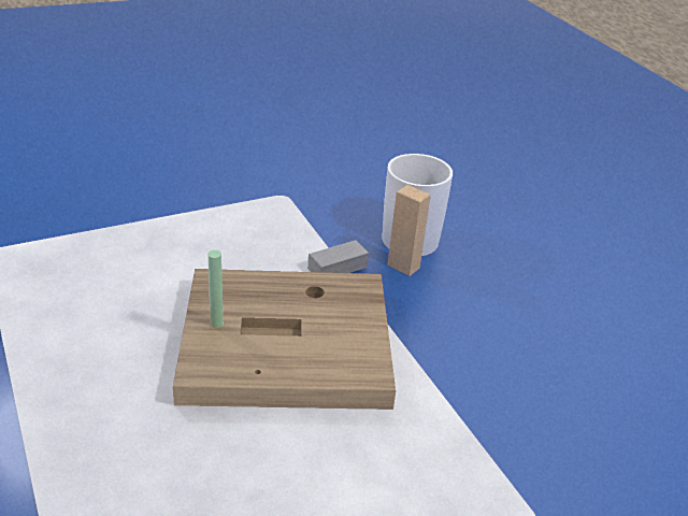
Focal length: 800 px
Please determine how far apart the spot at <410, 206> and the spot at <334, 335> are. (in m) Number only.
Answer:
0.14
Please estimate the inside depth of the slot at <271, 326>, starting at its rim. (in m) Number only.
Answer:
0.01
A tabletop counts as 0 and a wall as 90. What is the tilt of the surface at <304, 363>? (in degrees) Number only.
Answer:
0
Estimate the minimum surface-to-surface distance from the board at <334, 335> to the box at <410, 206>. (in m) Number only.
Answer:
0.04
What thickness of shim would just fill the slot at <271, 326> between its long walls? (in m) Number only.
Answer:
0.02
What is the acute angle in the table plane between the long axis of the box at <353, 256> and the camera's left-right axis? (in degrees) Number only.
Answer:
31
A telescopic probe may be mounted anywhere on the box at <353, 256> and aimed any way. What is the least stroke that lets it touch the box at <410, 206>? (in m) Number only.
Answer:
0.02
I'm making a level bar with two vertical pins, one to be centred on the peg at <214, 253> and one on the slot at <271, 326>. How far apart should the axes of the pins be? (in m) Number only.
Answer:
0.04
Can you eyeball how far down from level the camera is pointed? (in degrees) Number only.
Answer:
36
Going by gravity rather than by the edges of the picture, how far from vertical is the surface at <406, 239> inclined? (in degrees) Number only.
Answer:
0
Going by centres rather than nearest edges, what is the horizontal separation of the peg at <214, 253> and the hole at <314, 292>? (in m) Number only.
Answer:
0.09
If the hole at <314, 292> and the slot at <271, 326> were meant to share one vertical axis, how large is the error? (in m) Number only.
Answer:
0.06
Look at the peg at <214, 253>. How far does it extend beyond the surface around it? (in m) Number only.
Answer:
0.07
